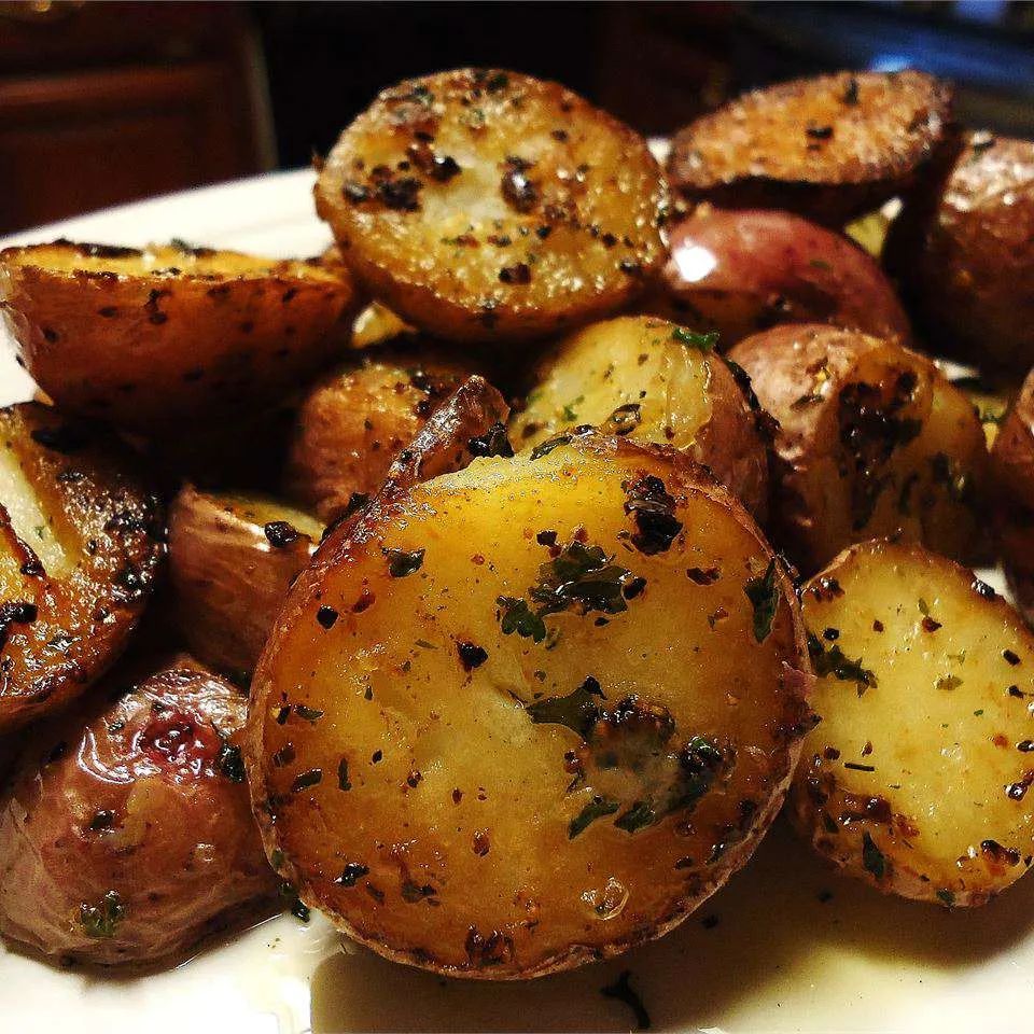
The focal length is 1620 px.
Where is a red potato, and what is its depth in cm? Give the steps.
Position in the image: (773, 277)
Endpoints: (668, 262), (896, 298)
Apparent size = sqrt((896 - 668)**2 + (298 - 262)**2) = 231 px
Physical size ~ 2.8 cm
Depth = focal length * physical size / apparent size = 1620 * 2.8 / 231 = 19.6 cm
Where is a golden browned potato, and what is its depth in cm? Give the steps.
Position in the image: (527, 708)
Endpoints: (290, 880), (764, 544)
Apparent size = sqrt((764 - 290)**2 + (880 - 544)**2) = 581 px
Physical size ~ 5.0 cm
Depth = focal length * physical size / apparent size = 1620 * 5.0 / 581 = 13.9 cm
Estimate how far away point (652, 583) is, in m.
0.138
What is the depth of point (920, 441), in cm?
17.4
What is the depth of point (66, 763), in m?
0.154
